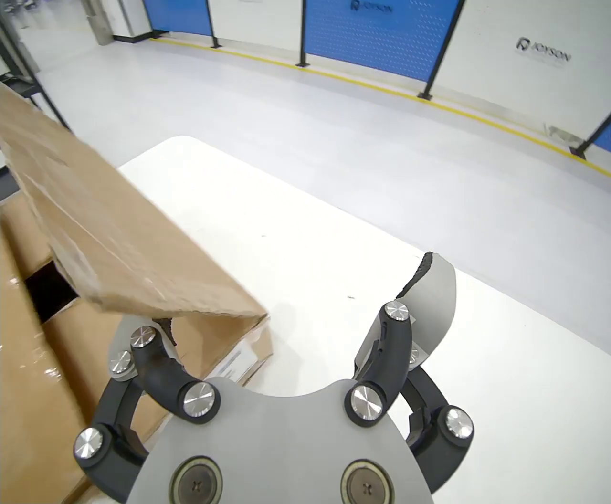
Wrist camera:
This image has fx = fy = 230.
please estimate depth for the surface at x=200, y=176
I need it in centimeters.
48.2 cm
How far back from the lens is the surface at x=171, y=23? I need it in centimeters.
308.8 cm
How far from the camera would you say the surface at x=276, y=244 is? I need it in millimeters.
394 mm
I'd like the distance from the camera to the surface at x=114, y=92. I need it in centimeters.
220.8 cm
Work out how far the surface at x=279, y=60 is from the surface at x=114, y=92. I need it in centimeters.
183.6 cm
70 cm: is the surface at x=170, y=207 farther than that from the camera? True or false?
false
